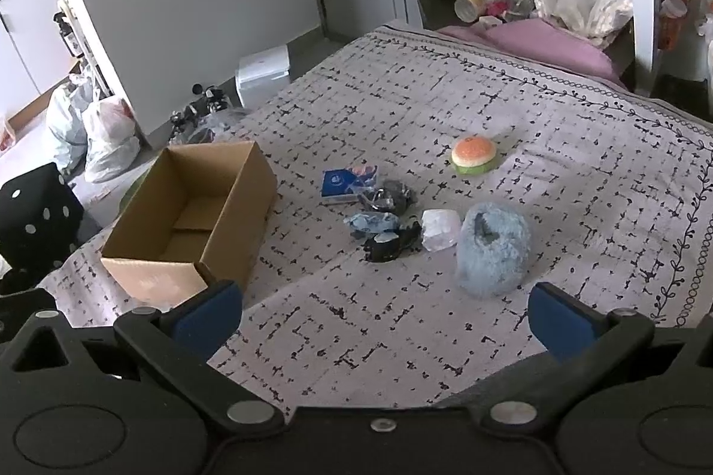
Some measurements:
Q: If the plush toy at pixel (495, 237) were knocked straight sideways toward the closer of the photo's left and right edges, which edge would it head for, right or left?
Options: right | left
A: right
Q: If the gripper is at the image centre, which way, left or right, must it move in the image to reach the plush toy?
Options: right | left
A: right
